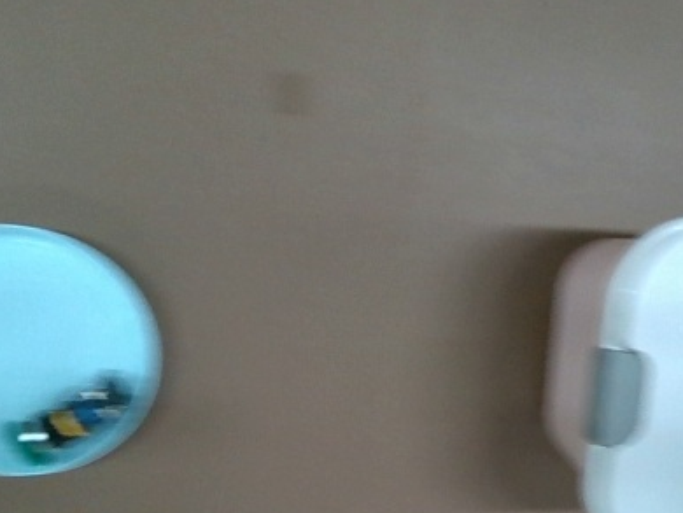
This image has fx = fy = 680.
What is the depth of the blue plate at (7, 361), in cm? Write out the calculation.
True span: about 18.3 cm
Opposite edges: (7, 224), (7, 475)
Span in pixels = 475 - 224 = 251 px
Distance = focal length * true span / span in pixels = 680 * 18.3 / 251 = 49.6 cm
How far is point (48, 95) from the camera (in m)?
0.467
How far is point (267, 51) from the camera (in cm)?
49.2
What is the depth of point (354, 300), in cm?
54.5
